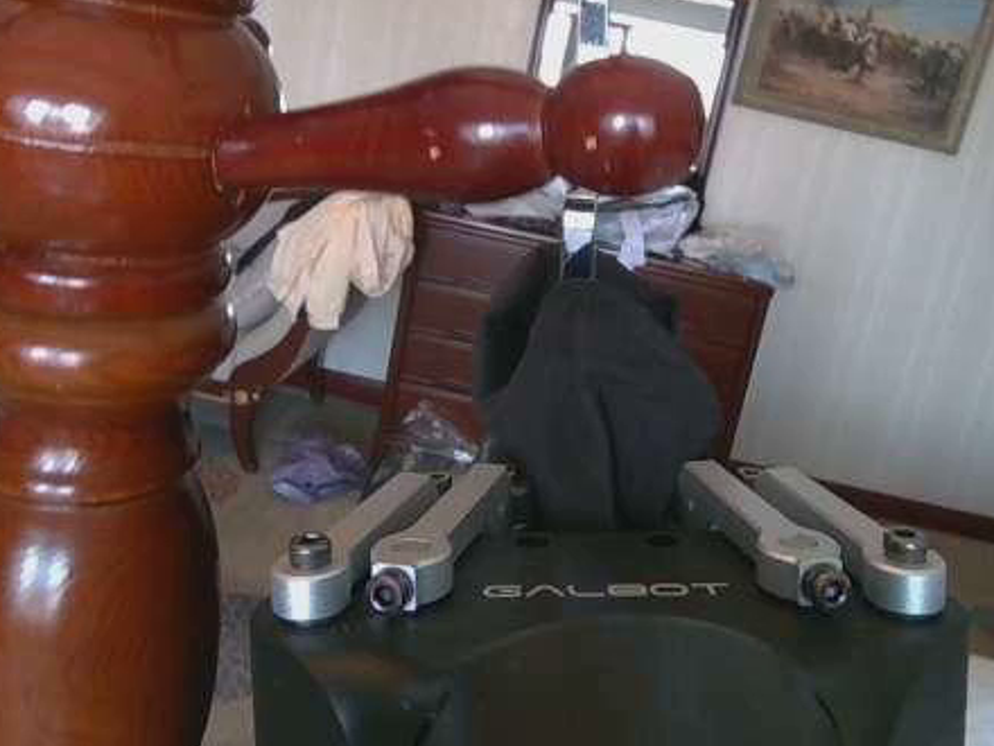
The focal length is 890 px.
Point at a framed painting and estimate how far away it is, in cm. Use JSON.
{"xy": [870, 41], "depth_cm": 311.2}
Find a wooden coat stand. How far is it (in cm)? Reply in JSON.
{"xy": [86, 105], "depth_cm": 20.2}
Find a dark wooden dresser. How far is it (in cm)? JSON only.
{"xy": [468, 256], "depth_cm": 288.0}
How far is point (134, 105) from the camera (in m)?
0.206
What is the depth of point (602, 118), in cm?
16.9
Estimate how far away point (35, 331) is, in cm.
22.1
